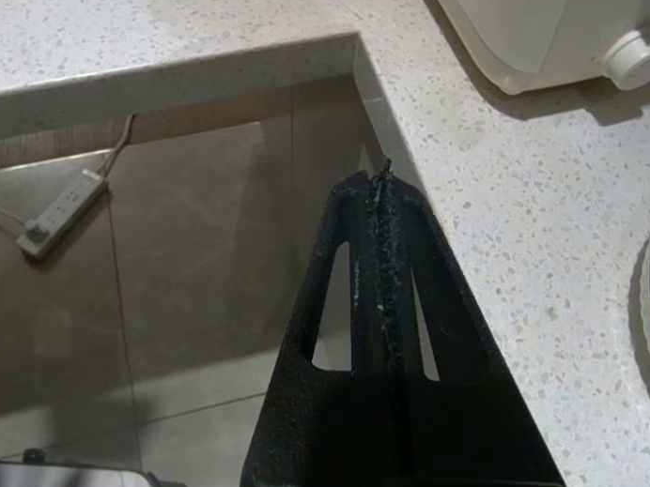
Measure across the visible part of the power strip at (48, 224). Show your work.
Physical span ≈ 22.1 cm
Opposite edges: (23, 253), (96, 172)
Span in the image = √((96 - 23)² + (253 - 172)²) = 109 px
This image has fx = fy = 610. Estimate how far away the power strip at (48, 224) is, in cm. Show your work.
Distance from the camera = focal length · physical span / span in the image = 610 · 22.1 / 109 = 123.7 cm
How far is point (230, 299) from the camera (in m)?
1.20
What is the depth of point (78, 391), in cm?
109.4
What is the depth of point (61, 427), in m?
1.06
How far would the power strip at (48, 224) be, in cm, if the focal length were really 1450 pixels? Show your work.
Distance from the camera = focal length · physical span / span in the image = 1450 · 22.1 / 109 = 294.0 cm
